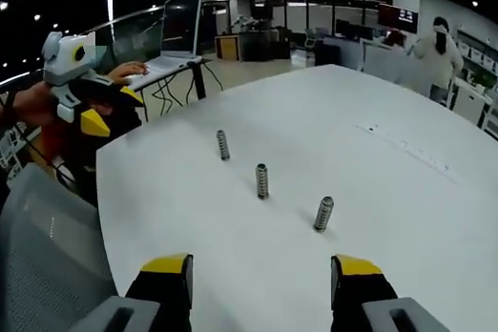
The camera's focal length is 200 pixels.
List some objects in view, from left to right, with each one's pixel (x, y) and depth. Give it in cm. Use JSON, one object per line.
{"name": "metal spring", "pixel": [224, 152], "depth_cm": 36.0}
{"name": "black computer monitor", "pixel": [259, 12], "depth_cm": 418.6}
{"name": "metal spring", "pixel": [261, 172], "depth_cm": 26.2}
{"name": "white chair", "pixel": [310, 42], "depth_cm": 433.2}
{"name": "metal spring", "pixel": [325, 208], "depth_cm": 21.7}
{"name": "white chair", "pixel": [386, 64], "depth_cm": 89.0}

